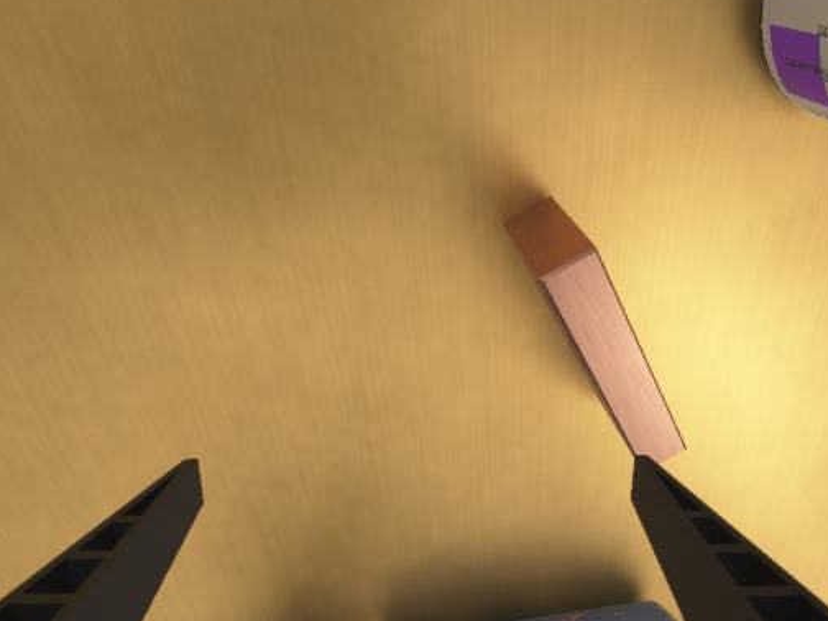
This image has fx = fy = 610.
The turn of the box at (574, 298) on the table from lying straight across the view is 60 degrees.
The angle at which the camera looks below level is 56 degrees.
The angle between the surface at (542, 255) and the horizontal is 90 degrees.
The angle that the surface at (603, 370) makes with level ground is 1 degree.
